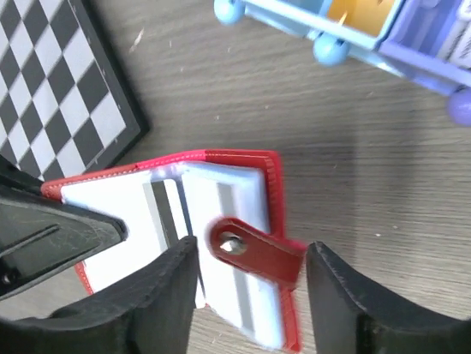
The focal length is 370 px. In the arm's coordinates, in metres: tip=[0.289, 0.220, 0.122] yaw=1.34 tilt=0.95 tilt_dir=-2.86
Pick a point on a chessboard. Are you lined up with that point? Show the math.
Chessboard: at (28, 72)
Where the gripper would land if it went straight down: (256, 247)
Gap right in the image ≈ -0.338 m
Gap up in the image ≈ 0.134 m
Image right, in the arm's axes = (cos(yaw), sin(yaw)) = (cos(1.34), sin(1.34)) = (0.229, 0.973)
Image up, in the arm's axes = (-sin(yaw), cos(yaw)) = (-0.973, 0.229)
Move = gap right * image right + gap up * image up = -0.338 * (0.229, 0.973) + 0.134 * (-0.973, 0.229) = (-0.208, -0.298) m
Goal = tip + move = (0.289, 0.220) + (-0.208, -0.298) = (0.081, -0.078) m
Distance to move = sqrt((-0.208)^2 + (-0.298)^2) = 0.363 m
Lined up (within 0.02 m)? 0.363 >= 0.02, so no
